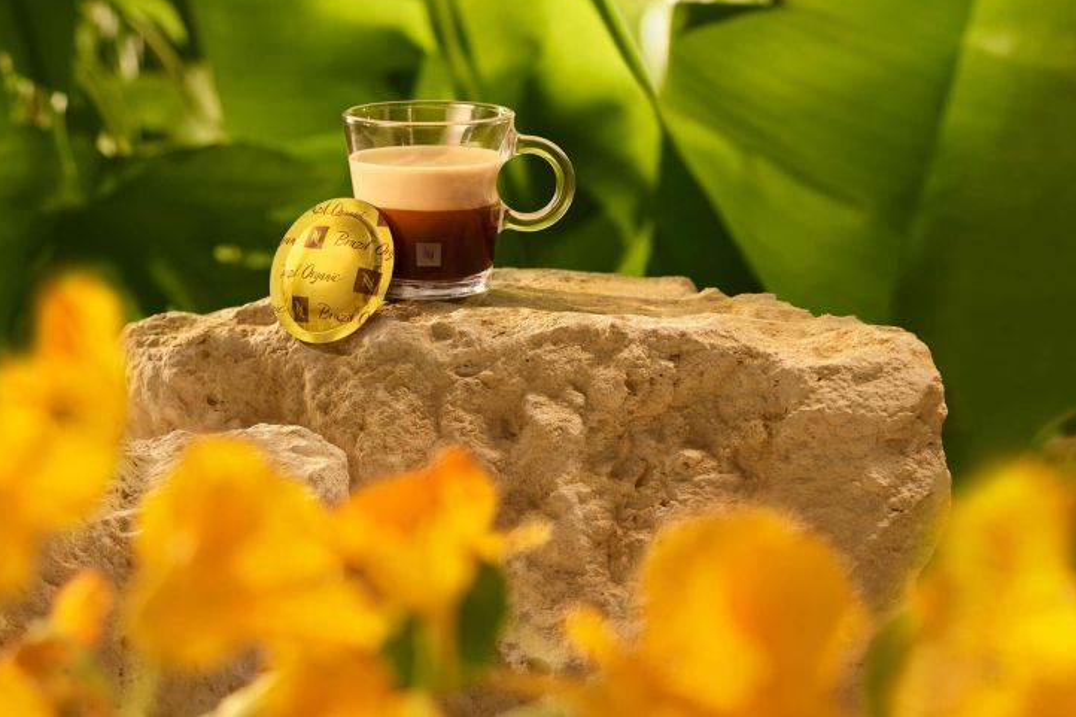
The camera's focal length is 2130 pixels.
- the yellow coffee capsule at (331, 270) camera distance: 739 millimetres
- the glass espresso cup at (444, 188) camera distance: 745 millimetres
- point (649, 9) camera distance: 1011 millimetres
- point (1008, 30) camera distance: 901 millimetres
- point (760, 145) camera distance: 955 millimetres
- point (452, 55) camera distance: 1006 millimetres
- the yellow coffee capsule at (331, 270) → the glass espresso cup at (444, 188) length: 49 millimetres
